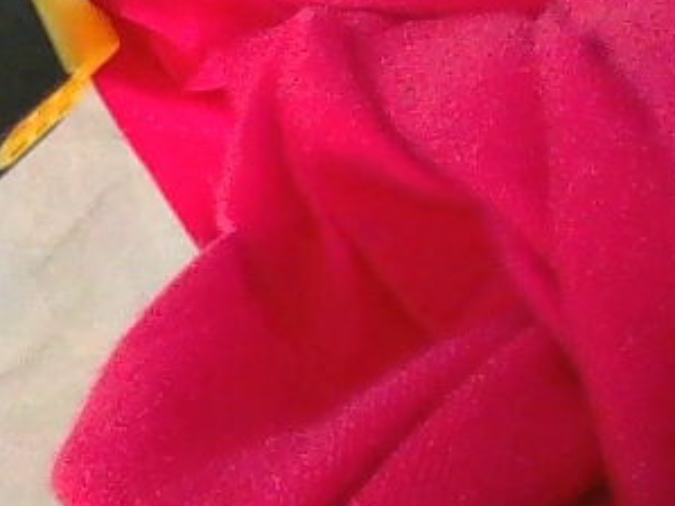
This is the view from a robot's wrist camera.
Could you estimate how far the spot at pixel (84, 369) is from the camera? 0.527 m
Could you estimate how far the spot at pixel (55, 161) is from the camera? 0.532 m
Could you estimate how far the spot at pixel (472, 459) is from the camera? 0.075 m
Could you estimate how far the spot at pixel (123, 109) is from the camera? 0.300 m
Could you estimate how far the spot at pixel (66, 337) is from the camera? 0.541 m
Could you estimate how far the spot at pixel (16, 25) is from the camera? 0.263 m
